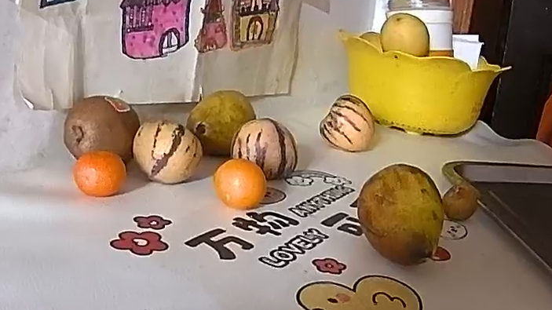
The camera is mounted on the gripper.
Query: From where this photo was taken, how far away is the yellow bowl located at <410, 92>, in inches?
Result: 25in
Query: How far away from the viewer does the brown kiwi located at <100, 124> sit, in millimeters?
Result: 392mm
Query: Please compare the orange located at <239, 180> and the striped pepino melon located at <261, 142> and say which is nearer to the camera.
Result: the orange
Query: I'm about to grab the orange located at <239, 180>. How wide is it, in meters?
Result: 0.04m
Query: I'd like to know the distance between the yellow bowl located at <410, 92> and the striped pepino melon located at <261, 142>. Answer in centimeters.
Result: 28cm
